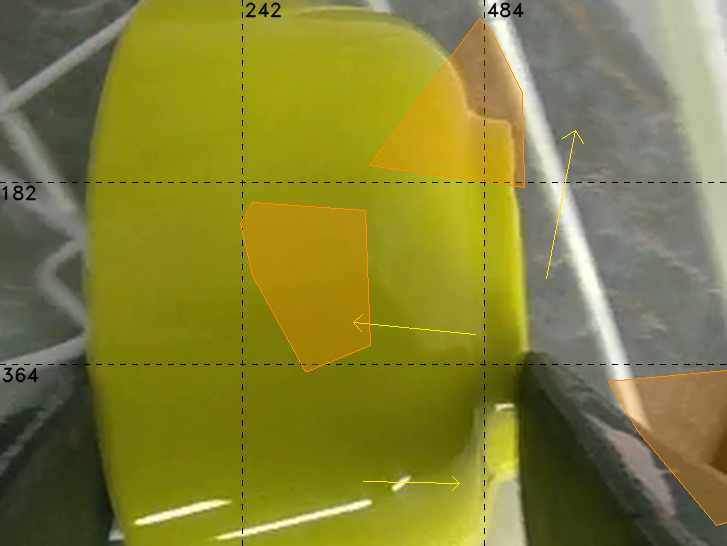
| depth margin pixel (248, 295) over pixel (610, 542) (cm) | 2.7 |
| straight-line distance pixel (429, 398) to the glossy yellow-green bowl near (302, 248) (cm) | 2.4 |
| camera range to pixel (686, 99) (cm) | 18.8 |
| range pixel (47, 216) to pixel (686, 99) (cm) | 13.3 |
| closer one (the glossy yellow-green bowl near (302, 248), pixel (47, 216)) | glossy yellow-green bowl near (302, 248) |
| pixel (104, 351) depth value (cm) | 12.4 |
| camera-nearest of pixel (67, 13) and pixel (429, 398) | pixel (429, 398) |
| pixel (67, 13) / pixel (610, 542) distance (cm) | 16.9 |
